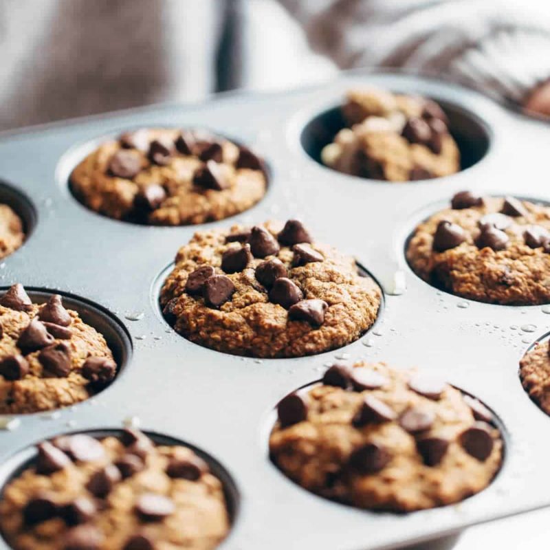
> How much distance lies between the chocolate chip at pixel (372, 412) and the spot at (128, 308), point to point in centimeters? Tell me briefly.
I get 10.9 cm.
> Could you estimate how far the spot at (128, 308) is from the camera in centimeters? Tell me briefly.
About 45.4 cm from the camera.
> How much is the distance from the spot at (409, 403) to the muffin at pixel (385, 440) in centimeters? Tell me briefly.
Around 1.8 cm, point to point.
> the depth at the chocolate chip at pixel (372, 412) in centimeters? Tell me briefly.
Roughly 38.7 cm from the viewpoint.
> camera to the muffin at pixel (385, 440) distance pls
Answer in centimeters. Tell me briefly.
Approximately 38.4 cm.
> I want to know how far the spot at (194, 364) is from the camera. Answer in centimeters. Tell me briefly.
It's roughly 42.7 cm from the lens.
